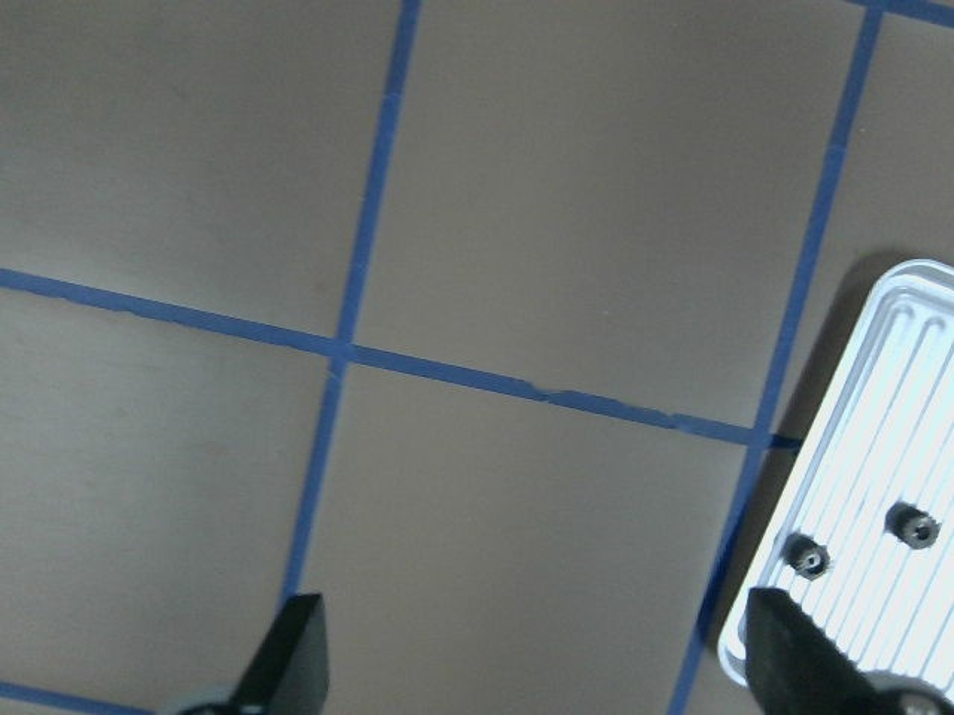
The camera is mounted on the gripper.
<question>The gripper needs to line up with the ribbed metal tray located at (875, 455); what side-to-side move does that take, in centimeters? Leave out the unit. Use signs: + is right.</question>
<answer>21.1</answer>
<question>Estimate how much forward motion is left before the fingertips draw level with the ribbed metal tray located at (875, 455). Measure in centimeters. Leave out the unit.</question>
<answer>23.1</answer>
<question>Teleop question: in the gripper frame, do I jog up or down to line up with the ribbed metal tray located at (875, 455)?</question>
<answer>down</answer>
